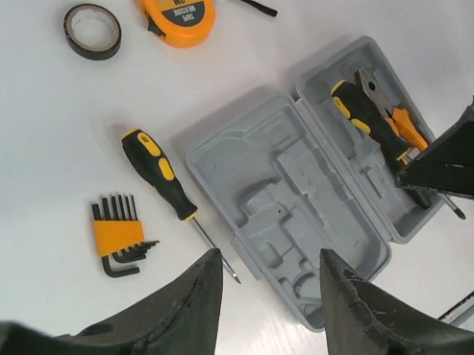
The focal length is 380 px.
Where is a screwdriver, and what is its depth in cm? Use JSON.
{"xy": [148, 159], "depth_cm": 29.2}
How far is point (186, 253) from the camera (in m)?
0.319
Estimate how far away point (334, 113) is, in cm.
38.0
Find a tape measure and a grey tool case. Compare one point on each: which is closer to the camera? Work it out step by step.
Tape measure: at (178, 9), depth ≈ 31.7 cm
Grey tool case: at (299, 183), depth ≈ 35.0 cm
Comparison: 31.7 < 35.0
Answer: tape measure
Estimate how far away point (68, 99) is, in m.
0.294
